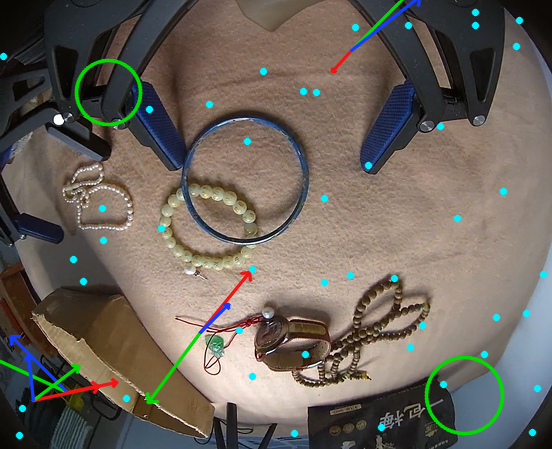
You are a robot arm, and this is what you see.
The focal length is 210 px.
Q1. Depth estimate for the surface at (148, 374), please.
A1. 0.139 m

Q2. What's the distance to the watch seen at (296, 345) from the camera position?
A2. 0.164 m

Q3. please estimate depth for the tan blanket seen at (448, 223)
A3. 0.116 m

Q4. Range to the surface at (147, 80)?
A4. 0.089 m

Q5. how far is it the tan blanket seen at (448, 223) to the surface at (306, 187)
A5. 0.111 m

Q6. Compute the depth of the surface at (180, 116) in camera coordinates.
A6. 0.099 m

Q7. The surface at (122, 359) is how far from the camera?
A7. 0.115 m

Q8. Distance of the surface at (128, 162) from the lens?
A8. 0.109 m

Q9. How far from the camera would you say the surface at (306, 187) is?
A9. 0.110 m

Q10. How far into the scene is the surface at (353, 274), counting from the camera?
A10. 0.133 m

